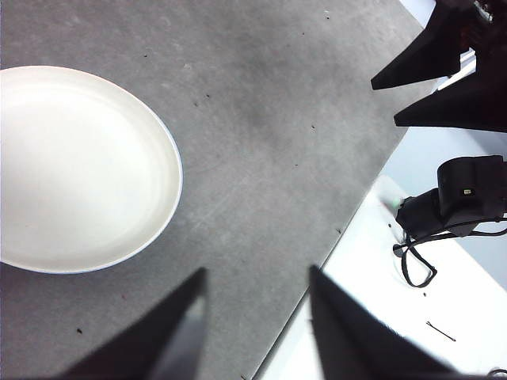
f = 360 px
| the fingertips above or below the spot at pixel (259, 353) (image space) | above |
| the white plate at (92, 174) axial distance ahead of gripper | 22.0cm |
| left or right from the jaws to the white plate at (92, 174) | left |
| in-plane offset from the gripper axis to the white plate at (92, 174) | left: 15.9cm, down: 3.5cm |
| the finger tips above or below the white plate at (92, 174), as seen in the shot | below |
